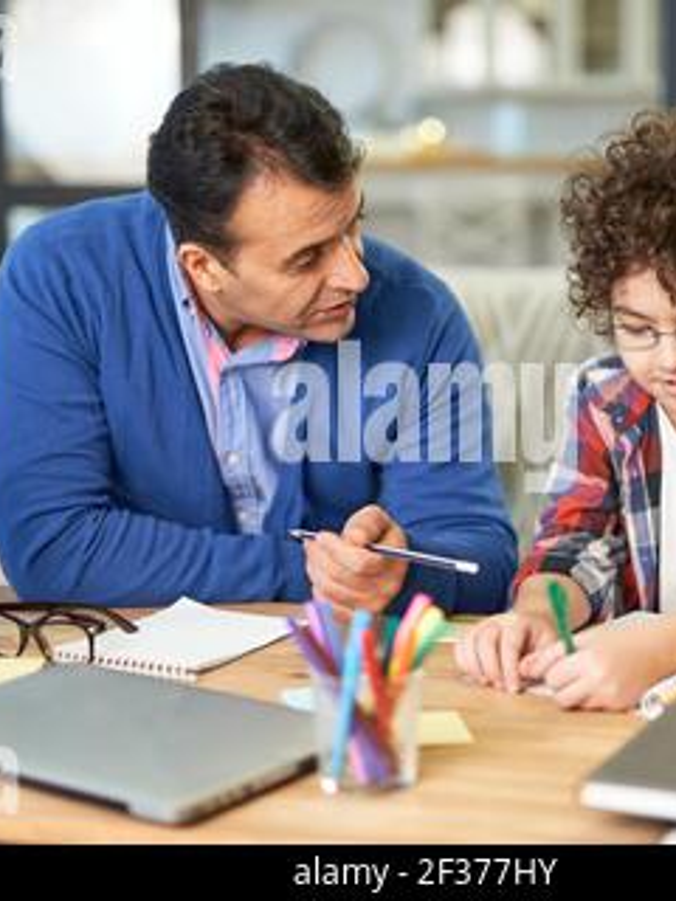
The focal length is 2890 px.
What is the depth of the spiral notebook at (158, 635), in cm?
217.1
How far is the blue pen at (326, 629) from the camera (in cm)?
187.6
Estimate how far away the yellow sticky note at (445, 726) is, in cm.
195.7
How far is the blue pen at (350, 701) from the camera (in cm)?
184.4
